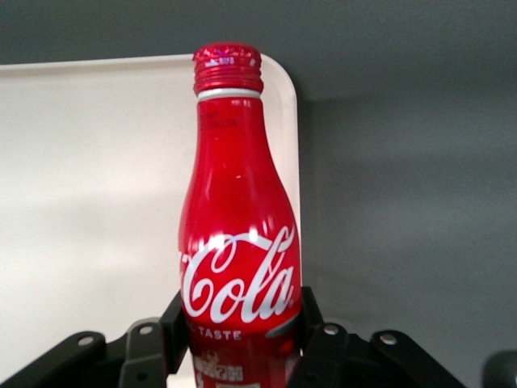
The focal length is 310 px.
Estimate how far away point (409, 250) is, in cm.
22.4
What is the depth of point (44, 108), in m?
0.22
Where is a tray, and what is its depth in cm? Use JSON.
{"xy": [98, 133], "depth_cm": 22.0}
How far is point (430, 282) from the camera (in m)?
0.23
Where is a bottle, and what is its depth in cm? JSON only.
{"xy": [239, 242], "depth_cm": 10.7}
